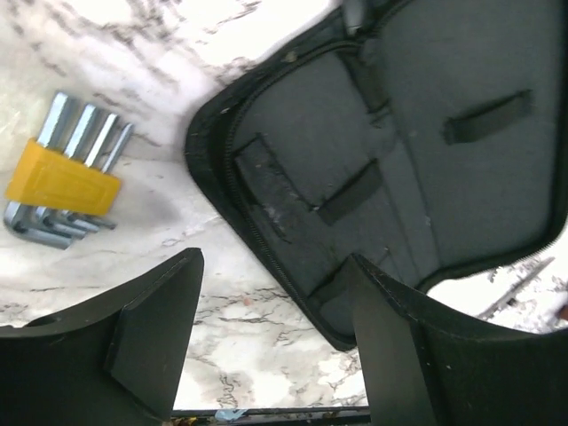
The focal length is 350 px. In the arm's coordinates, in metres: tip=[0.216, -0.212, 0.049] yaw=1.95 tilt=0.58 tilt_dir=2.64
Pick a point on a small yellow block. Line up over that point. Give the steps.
Small yellow block: at (51, 181)
Where the gripper would land: (244, 226)
Error right in the picture ~ -0.072 m
Error up in the picture ~ 0.040 m
Picture right, in the arm's axes = (cos(yaw), sin(yaw)) = (cos(1.95), sin(1.95)) = (-0.370, 0.929)
Picture up, in the arm's axes = (-sin(yaw), cos(yaw)) = (-0.929, -0.370)
Move = error right * picture right + error up * picture up = -0.072 * (-0.370, 0.929) + 0.040 * (-0.929, -0.370) = (-0.011, -0.082) m
Target = tip + move = (0.216, -0.212) + (-0.011, -0.082) = (0.205, -0.294) m
Length of the move = sqrt((-0.011)**2 + (-0.082)**2) = 0.083 m
Lined up before moving (within 0.02 m)? 0.083 >= 0.02, so no
